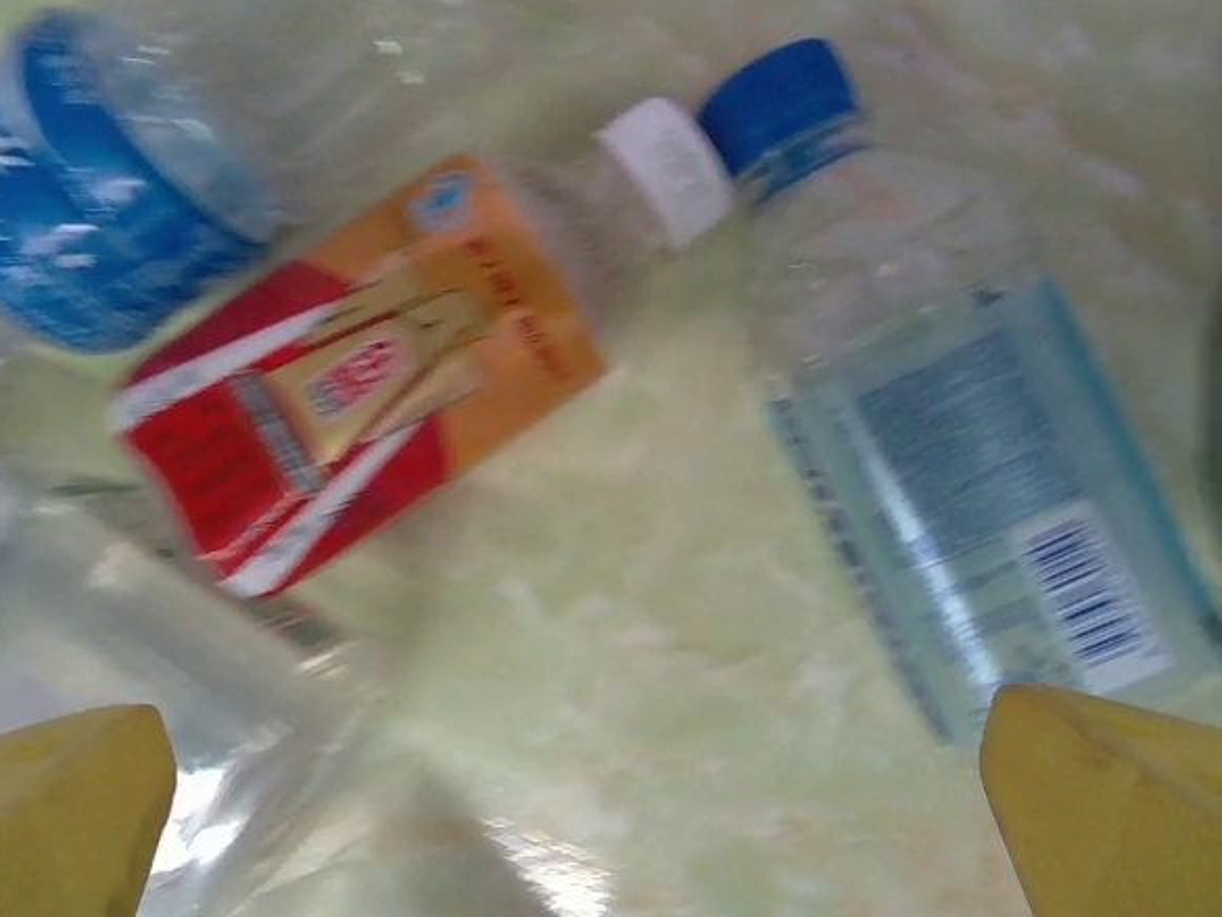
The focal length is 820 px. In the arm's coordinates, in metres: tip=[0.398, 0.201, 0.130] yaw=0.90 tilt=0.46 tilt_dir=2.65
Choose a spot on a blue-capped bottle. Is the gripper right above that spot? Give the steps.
Blue-capped bottle: pixel (953, 460)
Spot straight below the gripper: (612, 569)
Gap right in the picture ≈ 0.064 m
Gap up in the picture ≈ 0.028 m
Picture right, in the arm's axes = (cos(yaw), sin(yaw)) = (cos(0.90), sin(0.90)) = (0.622, 0.783)
Picture up, in the arm's axes = (-sin(yaw), cos(yaw)) = (-0.783, 0.622)
Move = gap right × picture right + gap up × picture up = 0.064 × (0.622, 0.783) + 0.028 × (-0.783, 0.622) = (0.018, 0.068) m
Target = tip + move = (0.398, 0.201) + (0.018, 0.068) = (0.416, 0.269) m
Distance to move = √(0.018² + 0.068²) = 0.070 m
Lined up (within 0.02 m)? 0.070 ≥ 0.02, so no
